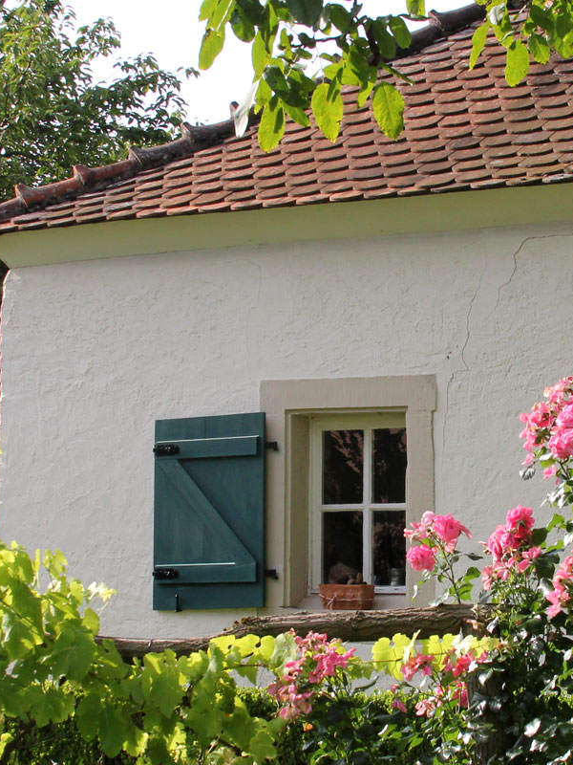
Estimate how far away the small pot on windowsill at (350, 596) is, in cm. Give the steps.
Endpoints: (320, 596), (374, 596)
Real size: about 31.7 cm
Apparent size = 374 - 320 = 54 px
Focal length: about 1290 px
Depth = focal length * real size / apparent size = 1290 * 31.7 / 54 = 757.3 cm
